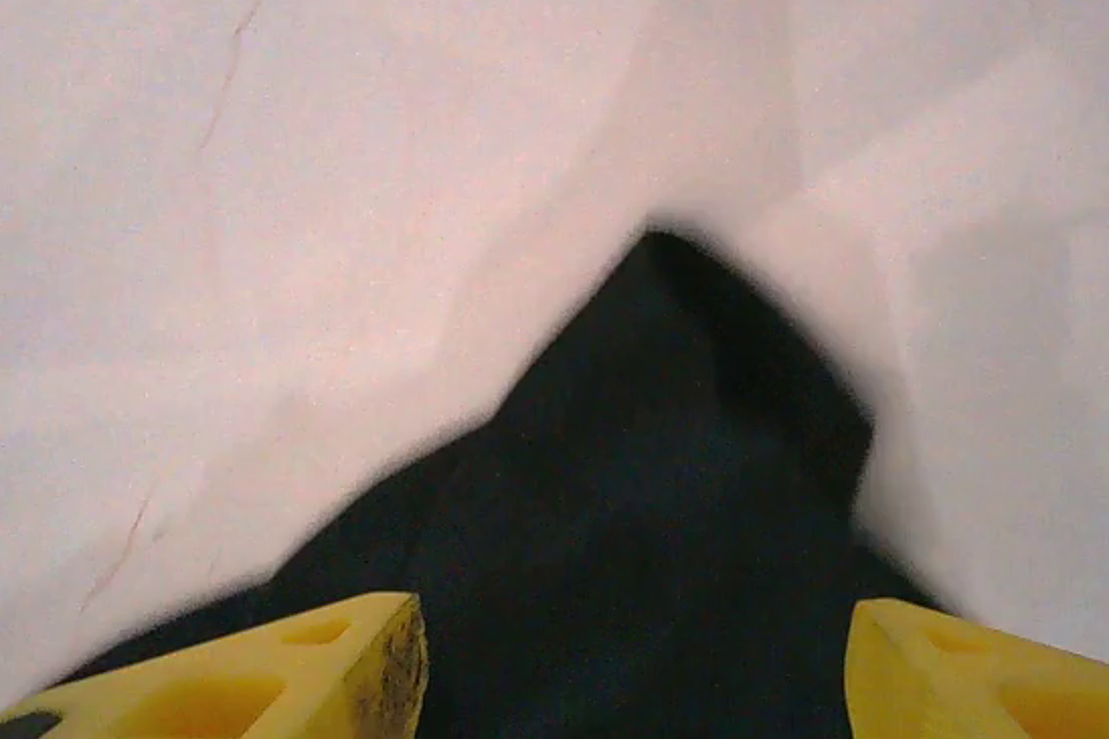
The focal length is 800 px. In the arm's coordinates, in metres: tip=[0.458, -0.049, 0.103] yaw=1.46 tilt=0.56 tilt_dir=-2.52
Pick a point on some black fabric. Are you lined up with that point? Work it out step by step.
Black fabric: pixel (650, 573)
Going straight down, the gripper lands at: (781, 489)
Error right in the picture ≈ -0.030 m
Error up in the picture ≈ -0.022 m
Picture right, in the arm's axes = (cos(yaw), sin(yaw)) = (cos(1.46), sin(1.46)) = (0.111, 0.994)
Picture up, in the arm's axes = (-sin(yaw), cos(yaw)) = (-0.994, 0.111)
Move = error right × picture right + error up × picture up = -0.030 × (0.111, 0.994) + (-0.022) × (-0.994, 0.111) = (0.019, -0.032) m
Target = tip + move = (0.458, -0.049) + (0.019, -0.032) = (0.477, -0.081) m
Distance to move = √(0.019² + (-0.032)²) = 0.037 m
Lined up (within 0.02 m)? 0.037 ≥ 0.02, so no
